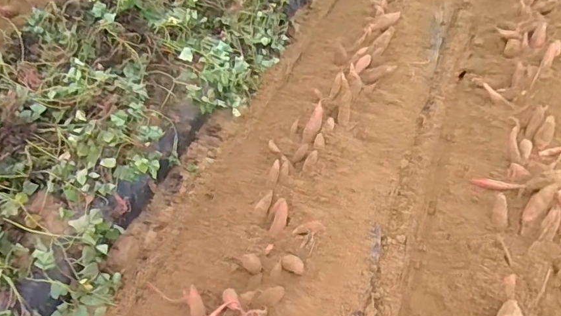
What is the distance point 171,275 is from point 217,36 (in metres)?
1.476

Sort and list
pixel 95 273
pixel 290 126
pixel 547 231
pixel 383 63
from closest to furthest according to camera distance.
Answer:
pixel 95 273, pixel 547 231, pixel 290 126, pixel 383 63

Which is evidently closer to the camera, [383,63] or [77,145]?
[77,145]

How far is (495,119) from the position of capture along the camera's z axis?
88.18 inches

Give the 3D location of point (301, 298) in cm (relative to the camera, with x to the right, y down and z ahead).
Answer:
(7.1, 49.2, 147.0)

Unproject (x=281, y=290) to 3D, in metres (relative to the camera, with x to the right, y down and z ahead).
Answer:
(0.001, 0.448, 1.415)

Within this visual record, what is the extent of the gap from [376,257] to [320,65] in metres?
1.263

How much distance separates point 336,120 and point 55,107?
126.5 centimetres

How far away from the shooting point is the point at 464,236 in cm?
169.4

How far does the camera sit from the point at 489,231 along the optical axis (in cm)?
170.8

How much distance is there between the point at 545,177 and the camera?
5.760 feet

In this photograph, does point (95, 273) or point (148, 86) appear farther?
point (148, 86)

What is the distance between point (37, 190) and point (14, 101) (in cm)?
42.0

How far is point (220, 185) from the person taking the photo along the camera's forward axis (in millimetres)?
1981

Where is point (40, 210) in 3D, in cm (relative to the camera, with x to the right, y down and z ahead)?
(-88.9, 19.3, 149.8)

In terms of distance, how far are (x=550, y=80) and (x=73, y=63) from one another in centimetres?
228.8

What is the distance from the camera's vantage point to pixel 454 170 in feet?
6.596

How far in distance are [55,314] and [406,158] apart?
63.29 inches

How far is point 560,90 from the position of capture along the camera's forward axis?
2.279 meters

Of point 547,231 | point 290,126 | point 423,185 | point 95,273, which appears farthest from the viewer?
point 290,126

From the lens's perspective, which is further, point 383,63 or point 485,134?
point 383,63

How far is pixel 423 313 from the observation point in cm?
153.4

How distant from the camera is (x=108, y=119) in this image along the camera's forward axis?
1.751 metres
